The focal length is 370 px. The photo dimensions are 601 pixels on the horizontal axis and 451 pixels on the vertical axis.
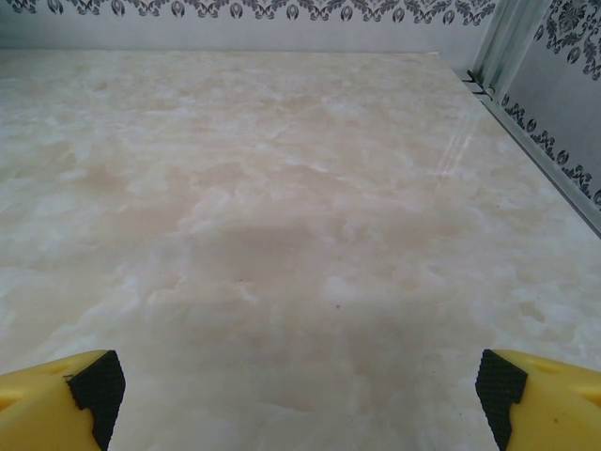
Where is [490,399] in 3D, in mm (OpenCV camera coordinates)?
(46, 41, 89)

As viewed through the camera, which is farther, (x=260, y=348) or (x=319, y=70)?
(x=319, y=70)

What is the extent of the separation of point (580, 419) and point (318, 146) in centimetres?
26.4

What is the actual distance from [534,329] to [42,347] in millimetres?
253

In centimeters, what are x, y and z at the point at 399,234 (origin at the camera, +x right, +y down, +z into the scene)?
(6.5, 0.3, 24.2)

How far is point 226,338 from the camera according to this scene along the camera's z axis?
185 mm

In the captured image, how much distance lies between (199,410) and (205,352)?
2.6 cm

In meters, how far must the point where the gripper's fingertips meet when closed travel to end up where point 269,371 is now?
0.089

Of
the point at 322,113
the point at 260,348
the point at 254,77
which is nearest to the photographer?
the point at 260,348

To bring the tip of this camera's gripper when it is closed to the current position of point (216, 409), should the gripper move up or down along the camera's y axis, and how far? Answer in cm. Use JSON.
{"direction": "down", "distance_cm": 4.4}

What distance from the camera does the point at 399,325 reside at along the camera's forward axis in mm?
196

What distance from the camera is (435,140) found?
32.2 centimetres

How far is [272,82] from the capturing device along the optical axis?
14.77 inches

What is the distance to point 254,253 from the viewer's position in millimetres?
223

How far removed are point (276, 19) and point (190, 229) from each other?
0.293 meters

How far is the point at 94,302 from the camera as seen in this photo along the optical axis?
0.193m

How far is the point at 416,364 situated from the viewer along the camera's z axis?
182 mm

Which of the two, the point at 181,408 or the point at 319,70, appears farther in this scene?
the point at 319,70

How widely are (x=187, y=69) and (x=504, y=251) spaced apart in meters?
0.341

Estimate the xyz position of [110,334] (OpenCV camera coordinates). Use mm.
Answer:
(-94, 52, 182)

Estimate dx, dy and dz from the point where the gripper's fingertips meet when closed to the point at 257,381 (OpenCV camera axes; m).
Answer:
(-0.021, 0.035, 0.078)

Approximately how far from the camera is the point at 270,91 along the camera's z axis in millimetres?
361

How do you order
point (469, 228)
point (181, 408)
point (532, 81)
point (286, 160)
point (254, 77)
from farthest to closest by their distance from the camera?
point (532, 81)
point (254, 77)
point (286, 160)
point (469, 228)
point (181, 408)

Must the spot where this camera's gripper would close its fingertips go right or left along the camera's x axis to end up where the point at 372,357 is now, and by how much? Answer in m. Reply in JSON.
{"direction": "right", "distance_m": 0.035}

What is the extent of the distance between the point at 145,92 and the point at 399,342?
31.2 cm

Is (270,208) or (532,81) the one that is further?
(532,81)

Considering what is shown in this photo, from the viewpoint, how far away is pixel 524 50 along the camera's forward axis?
42.2 cm
